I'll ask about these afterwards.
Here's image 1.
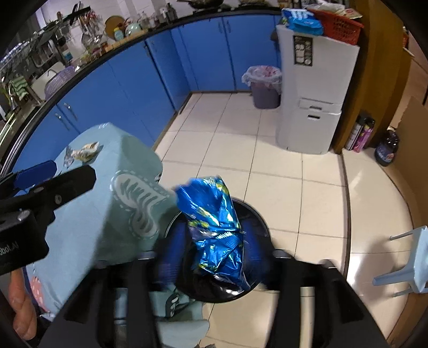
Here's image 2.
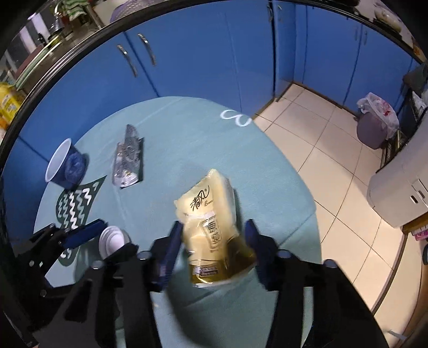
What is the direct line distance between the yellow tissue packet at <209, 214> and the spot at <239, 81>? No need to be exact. Roughly 75 cm in a straight line.
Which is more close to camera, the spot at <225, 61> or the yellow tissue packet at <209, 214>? The yellow tissue packet at <209, 214> is closest.
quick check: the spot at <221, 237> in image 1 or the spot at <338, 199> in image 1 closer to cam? Should be the spot at <221, 237> in image 1.
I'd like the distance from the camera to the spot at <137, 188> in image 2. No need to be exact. It's 17 cm away.
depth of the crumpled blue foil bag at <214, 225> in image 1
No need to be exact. Roughly 11 cm.
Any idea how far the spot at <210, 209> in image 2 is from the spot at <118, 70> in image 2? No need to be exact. That's roughly 43 cm.
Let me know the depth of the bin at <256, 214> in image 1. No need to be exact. 31 cm, roughly.
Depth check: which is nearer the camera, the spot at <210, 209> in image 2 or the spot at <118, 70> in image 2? The spot at <210, 209> in image 2 is closest.
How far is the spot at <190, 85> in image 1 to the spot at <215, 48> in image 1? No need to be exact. Somewhere around 48 cm.
